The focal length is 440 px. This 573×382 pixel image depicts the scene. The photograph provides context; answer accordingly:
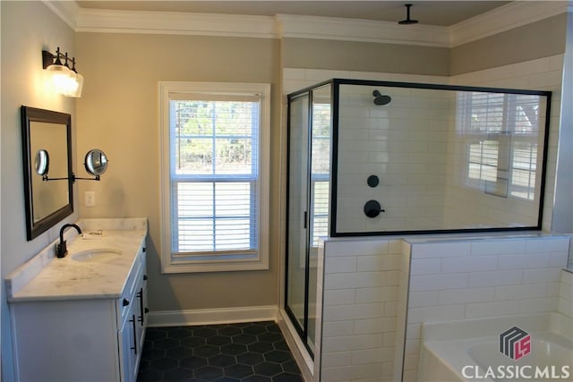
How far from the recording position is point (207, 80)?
3480mm

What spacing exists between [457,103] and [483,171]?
556mm

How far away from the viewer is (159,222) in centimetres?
357

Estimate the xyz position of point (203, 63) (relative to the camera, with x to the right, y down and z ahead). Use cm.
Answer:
(-65, -100, 347)

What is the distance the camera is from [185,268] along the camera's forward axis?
11.9 ft

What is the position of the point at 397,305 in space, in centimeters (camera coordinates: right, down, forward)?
(66, 68, 262)

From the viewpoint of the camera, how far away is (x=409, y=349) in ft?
8.44

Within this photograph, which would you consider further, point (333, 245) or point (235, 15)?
point (235, 15)

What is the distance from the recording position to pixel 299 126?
11.0 ft

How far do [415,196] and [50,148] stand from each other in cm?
267

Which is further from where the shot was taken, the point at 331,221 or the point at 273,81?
the point at 273,81

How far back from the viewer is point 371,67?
3.65m

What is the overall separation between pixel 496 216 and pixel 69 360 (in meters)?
2.81

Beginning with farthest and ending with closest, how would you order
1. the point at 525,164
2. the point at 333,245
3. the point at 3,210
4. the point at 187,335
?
the point at 187,335 > the point at 525,164 > the point at 333,245 > the point at 3,210

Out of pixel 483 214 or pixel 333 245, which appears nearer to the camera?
pixel 333 245

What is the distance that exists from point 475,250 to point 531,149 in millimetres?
865

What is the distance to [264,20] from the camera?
136 inches

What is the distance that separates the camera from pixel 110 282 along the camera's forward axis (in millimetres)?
2244

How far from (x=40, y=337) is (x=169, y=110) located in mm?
1901

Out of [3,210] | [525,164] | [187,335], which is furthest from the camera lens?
[187,335]

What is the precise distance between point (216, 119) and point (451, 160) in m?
1.94

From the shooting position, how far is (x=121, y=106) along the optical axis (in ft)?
11.2

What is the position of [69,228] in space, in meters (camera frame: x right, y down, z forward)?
(-1.51, 0.26, 3.06)
